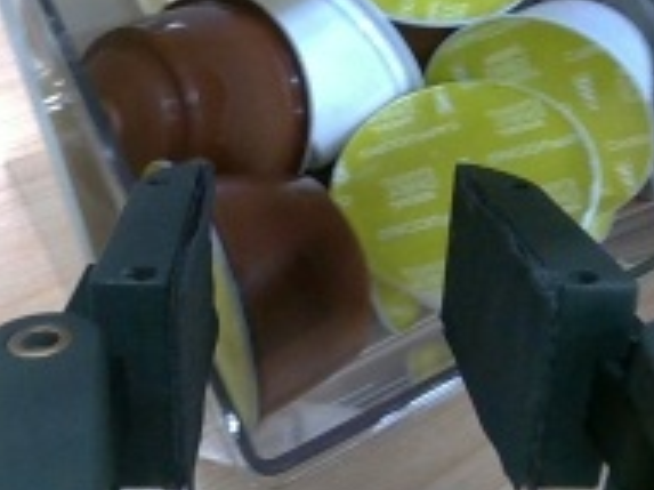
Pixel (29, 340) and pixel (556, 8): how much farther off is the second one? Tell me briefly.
Approximately 0.087 m.
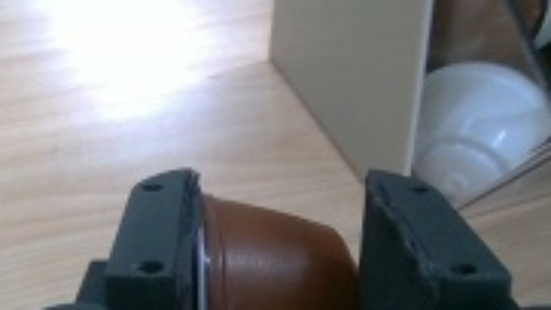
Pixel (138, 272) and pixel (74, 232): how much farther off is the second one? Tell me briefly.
Approximately 0.159 m.
